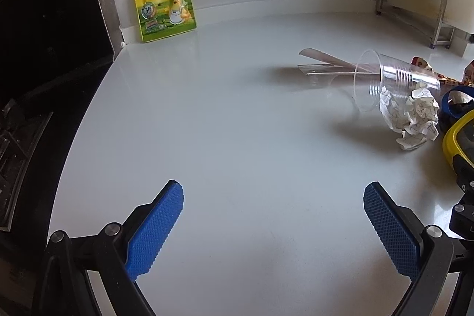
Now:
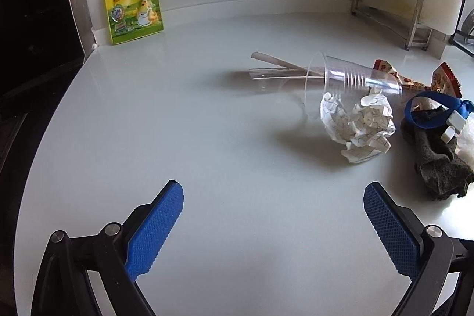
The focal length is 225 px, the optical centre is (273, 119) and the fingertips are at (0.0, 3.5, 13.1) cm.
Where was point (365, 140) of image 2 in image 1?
[415, 129]
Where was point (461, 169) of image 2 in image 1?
out of view
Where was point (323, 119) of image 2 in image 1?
[382, 110]
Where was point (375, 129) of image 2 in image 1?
[423, 119]
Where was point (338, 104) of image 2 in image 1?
[391, 97]
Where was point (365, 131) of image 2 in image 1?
[415, 121]
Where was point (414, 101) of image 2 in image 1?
[449, 95]
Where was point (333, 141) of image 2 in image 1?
[391, 130]
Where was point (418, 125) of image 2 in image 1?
[454, 116]
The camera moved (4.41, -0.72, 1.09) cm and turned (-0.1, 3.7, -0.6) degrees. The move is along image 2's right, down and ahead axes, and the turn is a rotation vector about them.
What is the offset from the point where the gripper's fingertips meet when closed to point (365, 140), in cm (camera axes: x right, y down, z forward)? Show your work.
In image 1: (415, 129)
Lens distortion: too large to triangulate
Estimated depth ≈ 17.3 cm
Right of the camera ≈ 7.5 cm
Down from the camera ≈ 1.8 cm
From the fingertips = (right, down, depth) − fingertips = (7.5, 1.8, 17.3) − (0.0, 3.5, 13.1) = (7.5, -1.7, 4.2) cm
Between the fingers? no
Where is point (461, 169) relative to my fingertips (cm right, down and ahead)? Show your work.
In image 1: out of view, so can't triangulate
Estimated depth ≈ 15.0 cm
Right of the camera ≈ 17.3 cm
Down from the camera ≈ 4.6 cm
From the fingertips = (right, down, depth) − fingertips = (17.3, 4.6, 15.0) − (0.0, 3.5, 13.1) = (17.3, 1.1, 1.9) cm
Between the fingers? no
